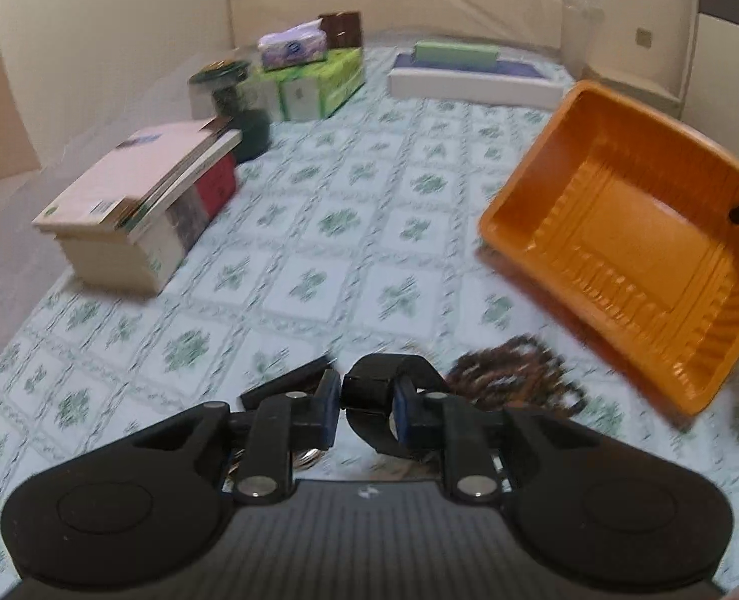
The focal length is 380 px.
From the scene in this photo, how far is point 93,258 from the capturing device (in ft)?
1.08

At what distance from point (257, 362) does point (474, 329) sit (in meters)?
0.17

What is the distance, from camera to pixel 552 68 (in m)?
0.94

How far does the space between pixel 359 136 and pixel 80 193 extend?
0.41 m

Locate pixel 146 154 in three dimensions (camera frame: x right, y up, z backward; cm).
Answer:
(-26.8, 17.3, -36.9)

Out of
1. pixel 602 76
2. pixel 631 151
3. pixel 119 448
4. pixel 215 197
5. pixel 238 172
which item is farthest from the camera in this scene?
pixel 602 76

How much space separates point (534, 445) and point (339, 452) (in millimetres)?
185

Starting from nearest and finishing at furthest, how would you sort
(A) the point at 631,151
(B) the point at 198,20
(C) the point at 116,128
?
(A) the point at 631,151
(C) the point at 116,128
(B) the point at 198,20

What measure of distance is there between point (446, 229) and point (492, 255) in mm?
59

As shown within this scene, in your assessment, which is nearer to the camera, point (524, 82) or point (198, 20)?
point (524, 82)

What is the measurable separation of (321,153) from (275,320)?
1.007 feet

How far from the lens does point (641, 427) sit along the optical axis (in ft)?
0.71

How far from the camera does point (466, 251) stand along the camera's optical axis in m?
0.36

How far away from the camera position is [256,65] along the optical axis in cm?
65.9

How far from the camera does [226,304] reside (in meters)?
0.33

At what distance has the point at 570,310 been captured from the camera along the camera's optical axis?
11.71 inches

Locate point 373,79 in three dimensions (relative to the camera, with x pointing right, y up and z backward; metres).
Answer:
(0.009, 0.513, -0.771)

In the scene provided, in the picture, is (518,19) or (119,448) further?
(518,19)

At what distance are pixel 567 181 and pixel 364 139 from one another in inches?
12.44

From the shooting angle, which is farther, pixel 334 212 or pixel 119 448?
pixel 334 212

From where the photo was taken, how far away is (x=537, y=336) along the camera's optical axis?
0.28 metres

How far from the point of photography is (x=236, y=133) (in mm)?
432

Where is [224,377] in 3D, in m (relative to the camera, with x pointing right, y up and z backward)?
(-0.115, -0.062, -0.279)
